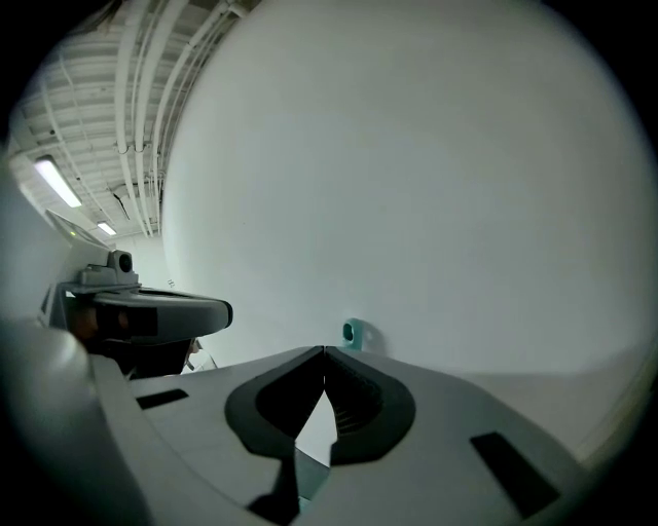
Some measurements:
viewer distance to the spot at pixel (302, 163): 17.1 centimeters
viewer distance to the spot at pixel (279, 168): 19.4 centimeters
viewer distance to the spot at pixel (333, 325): 19.2 centimeters
